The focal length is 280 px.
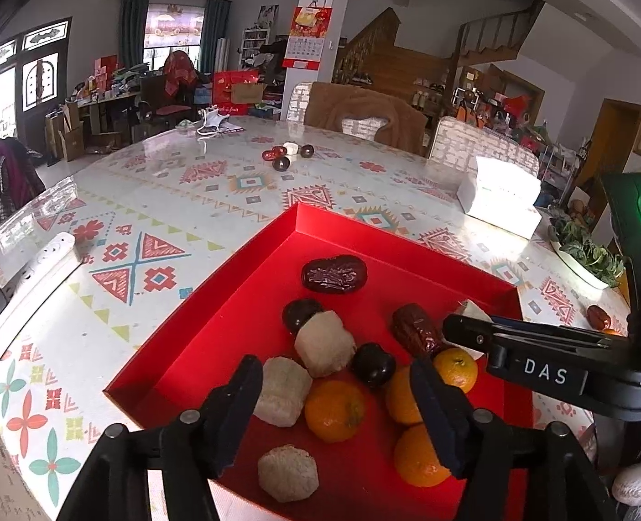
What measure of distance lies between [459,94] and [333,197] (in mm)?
2852

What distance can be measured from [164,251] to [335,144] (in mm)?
482

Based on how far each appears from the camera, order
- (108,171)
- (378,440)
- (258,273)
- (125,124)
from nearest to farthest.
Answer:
(378,440) < (258,273) < (108,171) < (125,124)

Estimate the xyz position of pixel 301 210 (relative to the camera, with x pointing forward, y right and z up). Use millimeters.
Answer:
(278, -19, 50)

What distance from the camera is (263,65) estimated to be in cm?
230.0

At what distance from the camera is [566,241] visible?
14.48 inches

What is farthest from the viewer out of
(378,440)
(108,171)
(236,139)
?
(236,139)

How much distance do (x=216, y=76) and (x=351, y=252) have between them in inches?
109.82

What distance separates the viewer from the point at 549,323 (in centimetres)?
23.9

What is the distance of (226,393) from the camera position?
8.0 cm

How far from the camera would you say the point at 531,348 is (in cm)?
8.5

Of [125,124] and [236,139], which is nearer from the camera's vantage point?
[236,139]

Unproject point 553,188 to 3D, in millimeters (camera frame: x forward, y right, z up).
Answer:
(2800, 3173, 1094)

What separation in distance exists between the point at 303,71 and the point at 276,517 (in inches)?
110.31

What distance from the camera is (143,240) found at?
0.26m

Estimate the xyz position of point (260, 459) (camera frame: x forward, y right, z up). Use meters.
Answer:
(0.108, -0.031, -0.095)

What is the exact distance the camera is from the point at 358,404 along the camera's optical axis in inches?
5.10

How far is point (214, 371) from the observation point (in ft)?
0.52

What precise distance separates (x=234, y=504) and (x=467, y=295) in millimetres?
259

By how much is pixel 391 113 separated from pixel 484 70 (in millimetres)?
4047

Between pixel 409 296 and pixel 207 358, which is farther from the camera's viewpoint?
pixel 409 296

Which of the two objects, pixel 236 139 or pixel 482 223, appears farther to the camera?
pixel 236 139

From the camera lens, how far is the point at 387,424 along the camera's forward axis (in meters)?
0.14
